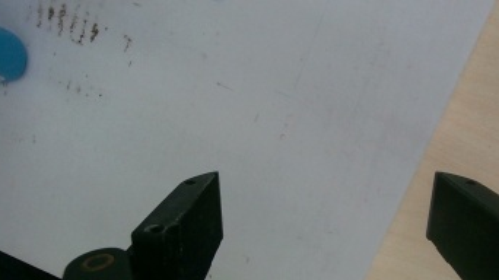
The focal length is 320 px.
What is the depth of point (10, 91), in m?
0.300
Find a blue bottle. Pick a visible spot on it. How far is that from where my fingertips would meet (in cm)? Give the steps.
Where the fingertips would meet: at (320, 193), depth ≈ 11.2 cm
Blue bottle: at (6, 54), depth ≈ 27.1 cm
Ahead = object depth − fingertip depth = 27.1 − 11.2 = 15.9 cm
Right of the fingertips ≈ -25.7 cm
Down from the fingertips ≈ -11.0 cm
Distance = √(ahead² + right² + down²) = √(15.9² + (-25.7)² + (-11.0)²) = 32.2 cm
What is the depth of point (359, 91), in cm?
26.7
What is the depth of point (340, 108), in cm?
27.0
